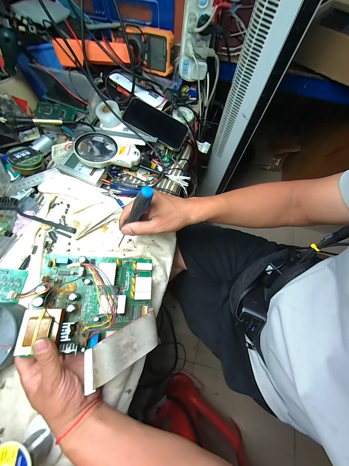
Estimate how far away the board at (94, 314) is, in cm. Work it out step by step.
Edge pixels: (16, 339), (157, 338)
True span ≈ 24.0 cm
Apparent span = √((157 - 16)² + (339 - 338)²) = 141 px
Focal length ≈ 170 px
Distance from the camera = focal length · true span / apparent span = 170 · 24.0 / 141 = 28.9 cm
